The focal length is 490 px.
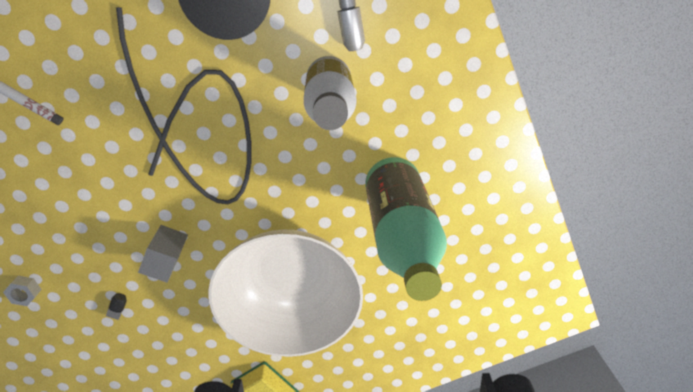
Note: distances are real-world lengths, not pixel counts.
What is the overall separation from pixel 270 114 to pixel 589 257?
134.7 cm

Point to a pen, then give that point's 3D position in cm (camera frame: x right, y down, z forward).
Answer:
[30, 104], at (-32.9, -9.6, 50.9)

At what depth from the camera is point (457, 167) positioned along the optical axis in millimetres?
575

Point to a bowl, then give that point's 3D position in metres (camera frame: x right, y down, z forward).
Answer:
(285, 293), at (-0.080, 0.128, 0.642)

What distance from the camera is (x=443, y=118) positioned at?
54.7 cm

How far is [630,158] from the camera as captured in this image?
1391 mm

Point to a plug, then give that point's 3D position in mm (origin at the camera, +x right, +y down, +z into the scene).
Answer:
(350, 25), at (4, -166, 476)

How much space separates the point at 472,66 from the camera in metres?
0.522

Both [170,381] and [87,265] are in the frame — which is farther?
[170,381]

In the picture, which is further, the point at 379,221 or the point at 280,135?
the point at 280,135

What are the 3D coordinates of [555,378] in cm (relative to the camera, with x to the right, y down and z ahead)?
(71.5, 62.6, 167.4)

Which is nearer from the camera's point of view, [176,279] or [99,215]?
[99,215]

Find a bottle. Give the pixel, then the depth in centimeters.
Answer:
(329, 92), 41.5 centimeters

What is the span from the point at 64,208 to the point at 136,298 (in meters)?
0.147

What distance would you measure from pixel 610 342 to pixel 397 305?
1.402 metres

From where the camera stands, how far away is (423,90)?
1.743ft

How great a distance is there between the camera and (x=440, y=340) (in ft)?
2.290

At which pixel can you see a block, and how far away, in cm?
(163, 253), 55.0 cm

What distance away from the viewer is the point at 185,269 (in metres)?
0.623

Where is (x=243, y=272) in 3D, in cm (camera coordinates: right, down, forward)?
(-12.9, 9.6, 61.4)

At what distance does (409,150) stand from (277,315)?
275mm

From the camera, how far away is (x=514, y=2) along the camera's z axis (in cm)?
118.6
